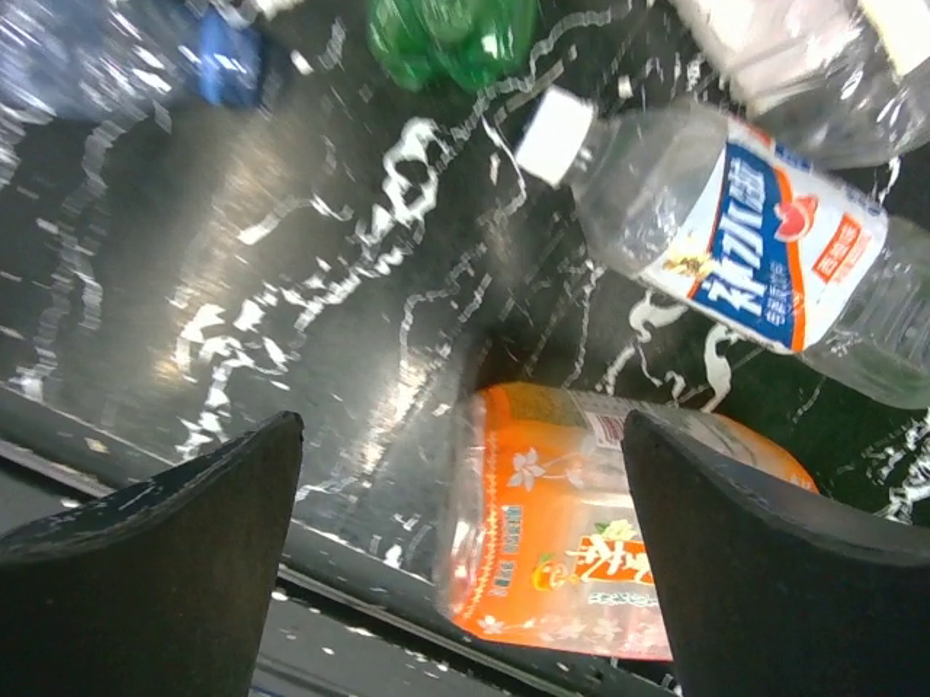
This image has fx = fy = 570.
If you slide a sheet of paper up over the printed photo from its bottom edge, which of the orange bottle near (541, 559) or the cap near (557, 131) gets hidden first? The orange bottle.
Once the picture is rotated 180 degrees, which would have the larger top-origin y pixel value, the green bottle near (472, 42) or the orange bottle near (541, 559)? The green bottle.
